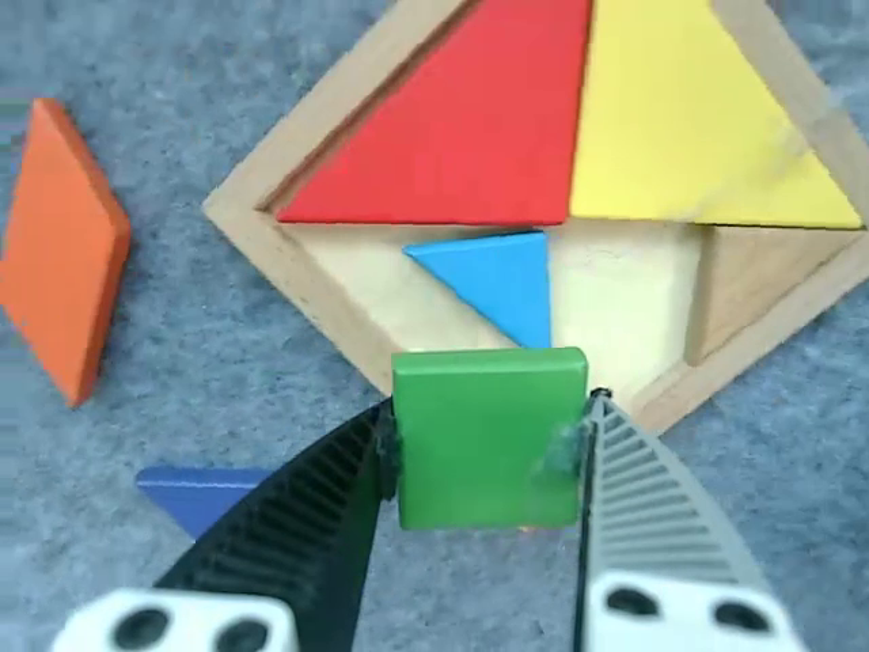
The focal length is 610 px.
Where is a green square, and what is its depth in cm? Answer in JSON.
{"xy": [488, 433], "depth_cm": 11.6}
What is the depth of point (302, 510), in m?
0.095
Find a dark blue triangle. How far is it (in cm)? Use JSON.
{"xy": [204, 491], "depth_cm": 16.3}
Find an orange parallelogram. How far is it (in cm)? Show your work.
Location: (61, 265)
Edge pixels: (65, 109), (65, 397)
Apparent span = 397 − 109 = 288 px
Actual span ≈ 7.0 cm
Depth = focal length × actual span ÷ apparent span = 610 × 7.0 ÷ 288 = 14.8 cm
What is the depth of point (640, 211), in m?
0.139
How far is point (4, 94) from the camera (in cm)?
14.7
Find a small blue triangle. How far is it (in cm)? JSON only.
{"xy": [503, 277], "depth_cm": 14.4}
